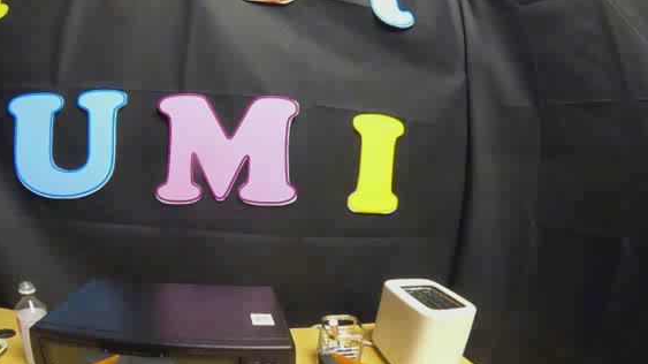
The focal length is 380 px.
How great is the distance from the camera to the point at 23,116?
0.707 metres

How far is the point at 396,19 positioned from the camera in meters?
1.124

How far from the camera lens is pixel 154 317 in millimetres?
412

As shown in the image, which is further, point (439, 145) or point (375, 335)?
point (439, 145)

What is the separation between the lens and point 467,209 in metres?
1.177

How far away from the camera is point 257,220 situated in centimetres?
92.3

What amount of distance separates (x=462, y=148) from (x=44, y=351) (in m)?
1.223

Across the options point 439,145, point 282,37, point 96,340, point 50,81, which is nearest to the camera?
point 96,340

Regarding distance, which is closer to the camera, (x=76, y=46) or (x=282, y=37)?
(x=76, y=46)

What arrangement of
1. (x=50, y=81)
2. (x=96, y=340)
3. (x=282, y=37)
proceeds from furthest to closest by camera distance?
(x=282, y=37)
(x=50, y=81)
(x=96, y=340)

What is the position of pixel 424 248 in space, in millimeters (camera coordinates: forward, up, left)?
(1112, -221, -313)

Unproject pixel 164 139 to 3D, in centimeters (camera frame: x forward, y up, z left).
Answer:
(85.3, 12.3, 38.3)

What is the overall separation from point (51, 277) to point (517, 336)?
4.502 feet

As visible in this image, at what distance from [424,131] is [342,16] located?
0.466 metres

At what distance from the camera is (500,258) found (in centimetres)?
111.2

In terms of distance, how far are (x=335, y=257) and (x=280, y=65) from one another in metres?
0.608

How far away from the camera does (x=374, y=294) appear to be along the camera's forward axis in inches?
40.76

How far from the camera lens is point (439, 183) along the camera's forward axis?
1.141 m

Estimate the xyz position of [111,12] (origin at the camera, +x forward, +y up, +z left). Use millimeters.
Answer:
(802, 547, 532)

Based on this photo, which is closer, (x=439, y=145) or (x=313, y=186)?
(x=313, y=186)

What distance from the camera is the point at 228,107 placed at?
915 mm

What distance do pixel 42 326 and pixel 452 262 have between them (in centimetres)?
113.7

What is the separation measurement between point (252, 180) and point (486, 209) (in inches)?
29.82
